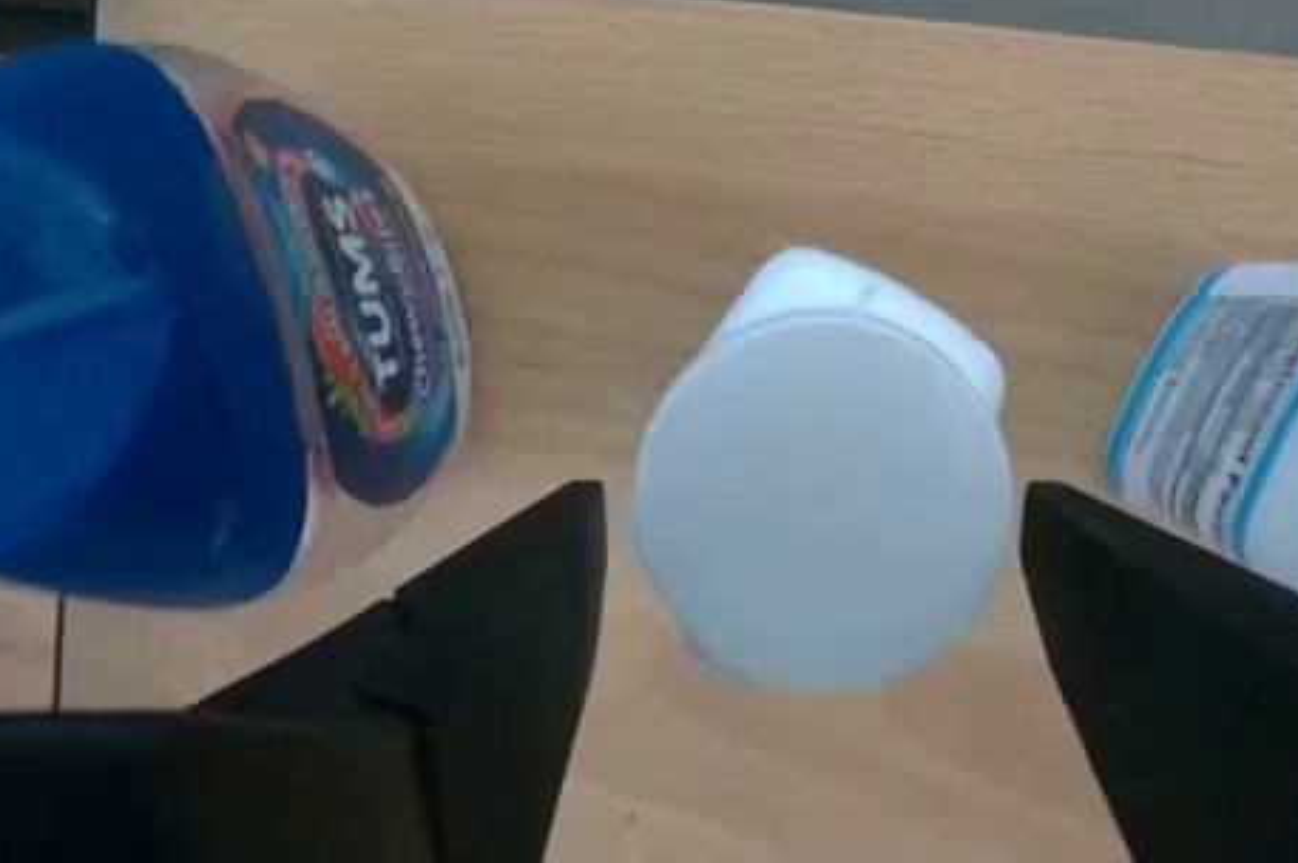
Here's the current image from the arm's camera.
**Question:** Which way should I push the round cap seen at (822, 495) to get it farther from the blue bottle seen at (154, 370): right or left, from the camera's view?
**Answer:** right

**Question:** Rotating the image by a half turn, which half holds the blue bottle seen at (154, 370), left or right?
**Answer:** right

